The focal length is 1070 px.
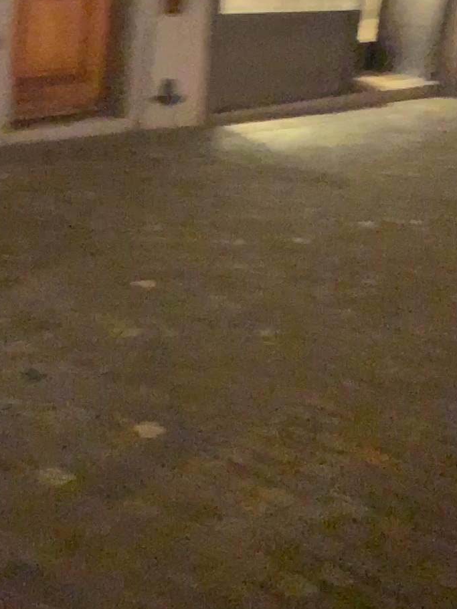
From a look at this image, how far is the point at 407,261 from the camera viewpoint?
503 centimetres

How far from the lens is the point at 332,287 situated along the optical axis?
179 inches

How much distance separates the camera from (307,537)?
268 centimetres

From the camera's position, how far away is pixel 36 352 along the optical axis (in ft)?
11.6

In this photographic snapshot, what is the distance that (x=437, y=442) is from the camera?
327 cm

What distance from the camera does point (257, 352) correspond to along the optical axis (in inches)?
149

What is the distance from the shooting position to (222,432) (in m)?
3.18

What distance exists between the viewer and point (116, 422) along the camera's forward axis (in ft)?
10.4

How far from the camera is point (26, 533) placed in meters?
2.55
